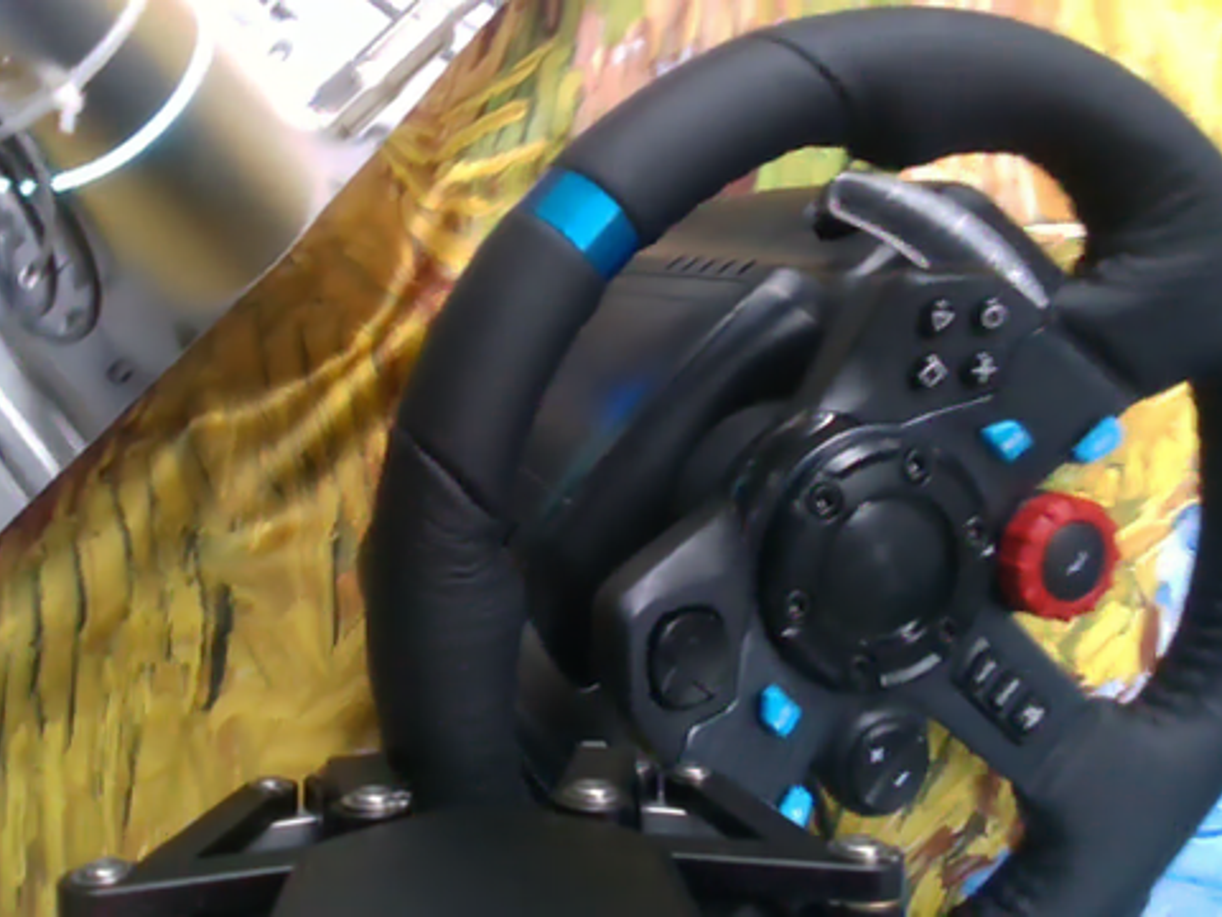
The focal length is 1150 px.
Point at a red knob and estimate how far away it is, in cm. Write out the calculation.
Position in the image: (1057, 556)
Endpoints: (1043, 617), (1073, 498)
Apparent size = sqrt((1073 - 1043)**2 + (617 - 498)**2) = 123 px
Actual size ~ 3.1 cm
Depth = focal length * actual size / apparent size = 1150 * 3.1 / 123 = 29.0 cm
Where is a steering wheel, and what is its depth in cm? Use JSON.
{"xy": [910, 87], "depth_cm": 25.3}
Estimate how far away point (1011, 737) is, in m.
0.303
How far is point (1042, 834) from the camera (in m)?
0.312
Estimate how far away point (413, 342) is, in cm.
52.6
